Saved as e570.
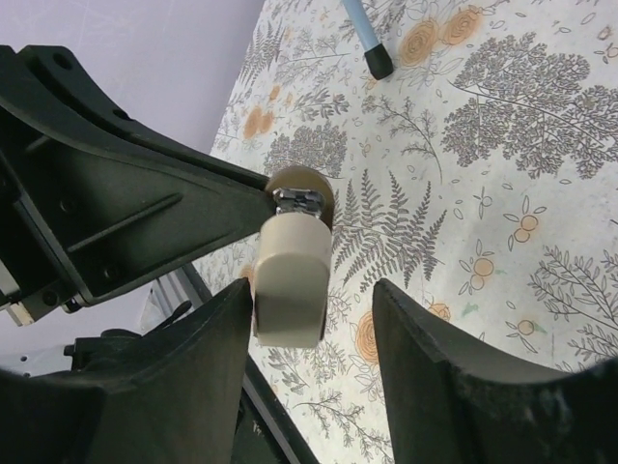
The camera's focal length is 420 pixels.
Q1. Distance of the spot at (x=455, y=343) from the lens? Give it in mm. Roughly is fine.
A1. 87mm.

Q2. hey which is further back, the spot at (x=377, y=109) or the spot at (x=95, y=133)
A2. The spot at (x=377, y=109).

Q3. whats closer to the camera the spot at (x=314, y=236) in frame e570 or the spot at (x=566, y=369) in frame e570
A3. The spot at (x=314, y=236) in frame e570.

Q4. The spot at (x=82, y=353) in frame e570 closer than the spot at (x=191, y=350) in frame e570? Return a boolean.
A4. False

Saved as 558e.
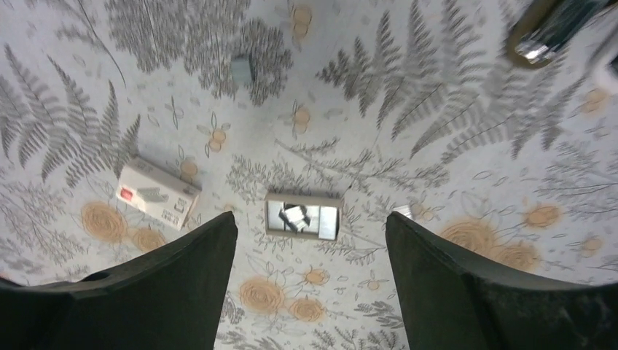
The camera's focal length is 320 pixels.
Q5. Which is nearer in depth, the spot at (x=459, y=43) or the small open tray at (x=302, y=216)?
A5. The spot at (x=459, y=43).

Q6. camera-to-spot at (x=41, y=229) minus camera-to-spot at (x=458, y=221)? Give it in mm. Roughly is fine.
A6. 43mm.

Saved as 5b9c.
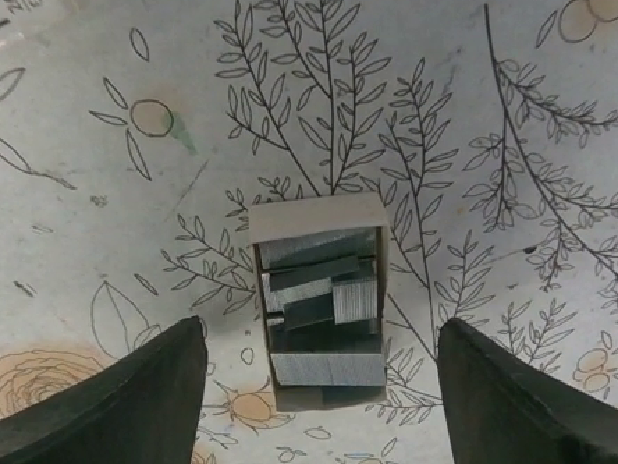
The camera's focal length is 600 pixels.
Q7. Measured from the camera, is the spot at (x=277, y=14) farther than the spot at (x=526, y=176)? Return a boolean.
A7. False

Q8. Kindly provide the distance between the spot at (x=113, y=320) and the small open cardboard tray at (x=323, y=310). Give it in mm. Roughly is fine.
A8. 54mm.

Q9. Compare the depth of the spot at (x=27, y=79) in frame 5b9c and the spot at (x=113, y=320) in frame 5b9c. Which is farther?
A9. The spot at (x=113, y=320) in frame 5b9c.

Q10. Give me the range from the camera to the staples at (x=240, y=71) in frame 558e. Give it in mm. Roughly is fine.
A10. 199mm.

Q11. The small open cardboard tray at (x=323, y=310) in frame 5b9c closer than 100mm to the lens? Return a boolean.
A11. False

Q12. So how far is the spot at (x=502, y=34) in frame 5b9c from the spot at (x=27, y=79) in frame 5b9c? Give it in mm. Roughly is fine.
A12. 93mm.

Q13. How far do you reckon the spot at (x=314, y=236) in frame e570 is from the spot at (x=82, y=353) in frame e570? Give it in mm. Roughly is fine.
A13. 392mm.

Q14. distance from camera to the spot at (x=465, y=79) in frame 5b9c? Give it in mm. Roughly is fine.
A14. 124mm.

